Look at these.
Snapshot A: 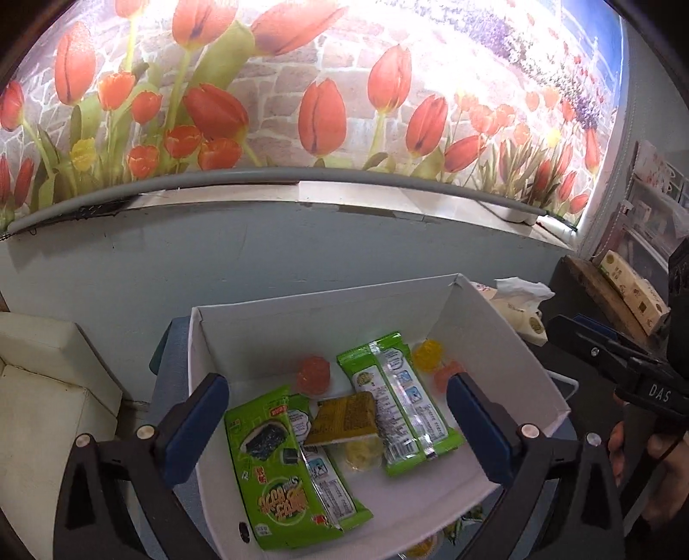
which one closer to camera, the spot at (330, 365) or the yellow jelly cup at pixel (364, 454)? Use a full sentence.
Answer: Of the spot at (330, 365) and the yellow jelly cup at pixel (364, 454), nearest the camera position is the yellow jelly cup at pixel (364, 454).
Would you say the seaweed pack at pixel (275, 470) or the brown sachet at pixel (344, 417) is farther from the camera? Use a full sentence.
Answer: When the seaweed pack at pixel (275, 470) and the brown sachet at pixel (344, 417) are compared by camera distance, the farther is the brown sachet.
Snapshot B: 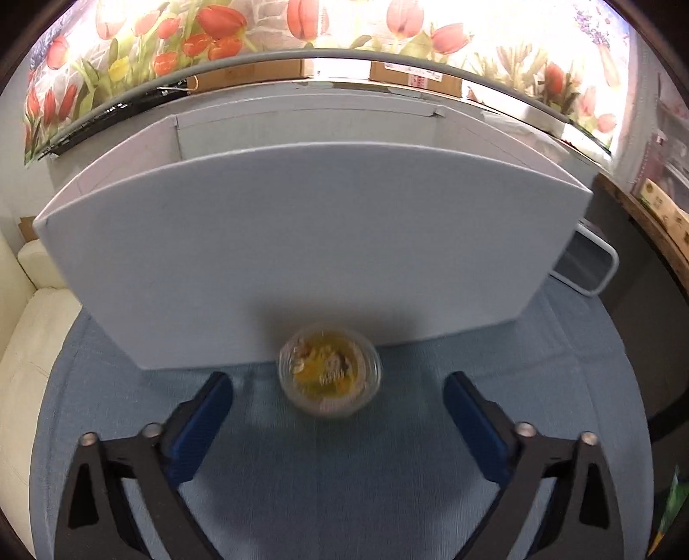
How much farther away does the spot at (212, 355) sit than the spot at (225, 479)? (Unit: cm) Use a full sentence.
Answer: How much farther the spot at (212, 355) is than the spot at (225, 479) from the camera: 3 centimeters.
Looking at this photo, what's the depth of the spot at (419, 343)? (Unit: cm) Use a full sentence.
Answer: The scene depth at the spot at (419, 343) is 16 centimeters.
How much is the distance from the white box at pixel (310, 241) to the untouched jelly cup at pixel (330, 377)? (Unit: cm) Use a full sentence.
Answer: Measured in 3D, the distance from the white box at pixel (310, 241) to the untouched jelly cup at pixel (330, 377) is 6 centimeters.
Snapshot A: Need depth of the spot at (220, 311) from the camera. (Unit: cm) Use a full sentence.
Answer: Looking through the camera, the spot at (220, 311) is about 20 centimeters away.
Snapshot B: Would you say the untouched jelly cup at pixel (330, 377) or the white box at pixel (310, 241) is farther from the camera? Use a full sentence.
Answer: Out of the untouched jelly cup at pixel (330, 377) and the white box at pixel (310, 241), the one further from the camera is the untouched jelly cup.
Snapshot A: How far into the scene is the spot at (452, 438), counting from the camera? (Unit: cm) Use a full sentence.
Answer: Looking through the camera, the spot at (452, 438) is about 22 centimeters away.
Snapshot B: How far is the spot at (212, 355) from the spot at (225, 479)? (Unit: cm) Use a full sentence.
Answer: The spot at (225, 479) lies at a distance from the spot at (212, 355) of about 7 centimeters.
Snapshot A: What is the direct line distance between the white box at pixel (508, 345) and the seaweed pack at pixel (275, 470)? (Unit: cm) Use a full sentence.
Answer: The distance from the white box at pixel (508, 345) to the seaweed pack at pixel (275, 470) is 25 centimeters.
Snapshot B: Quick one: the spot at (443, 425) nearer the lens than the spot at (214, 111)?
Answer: yes
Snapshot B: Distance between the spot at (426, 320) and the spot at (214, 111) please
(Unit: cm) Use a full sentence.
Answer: The straight-line distance between the spot at (426, 320) and the spot at (214, 111) is 26 centimeters.
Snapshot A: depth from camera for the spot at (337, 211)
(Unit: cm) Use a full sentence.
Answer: The scene depth at the spot at (337, 211) is 37 centimeters.
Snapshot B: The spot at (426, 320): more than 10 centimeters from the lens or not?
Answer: yes
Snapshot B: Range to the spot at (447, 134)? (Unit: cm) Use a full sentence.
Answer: The camera is separated from the spot at (447, 134) by 22 centimeters.
